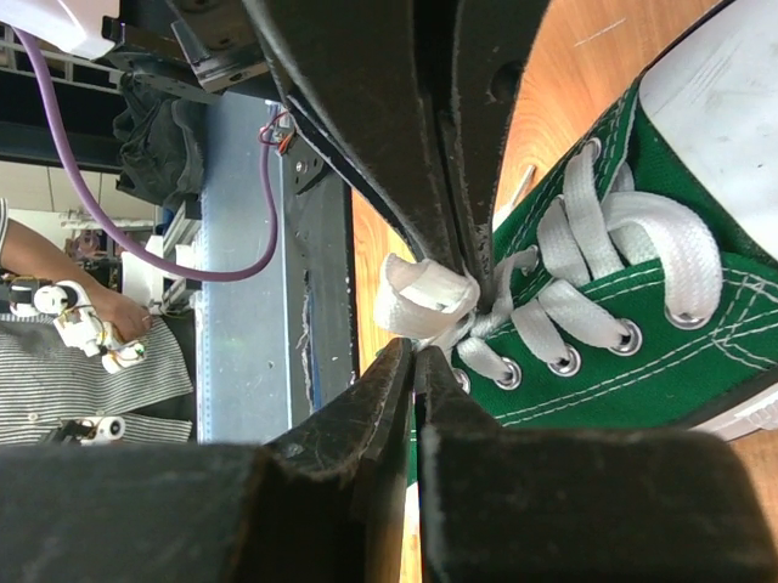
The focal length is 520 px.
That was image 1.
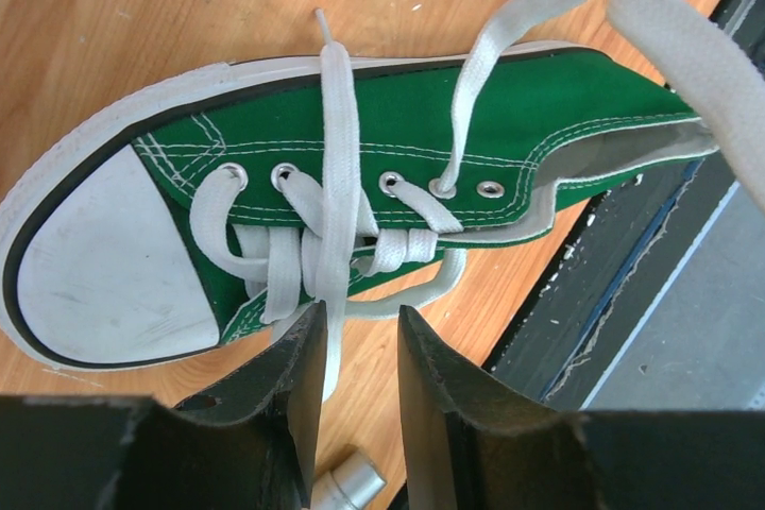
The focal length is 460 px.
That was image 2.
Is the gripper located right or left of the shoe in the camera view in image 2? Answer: right
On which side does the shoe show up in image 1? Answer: right
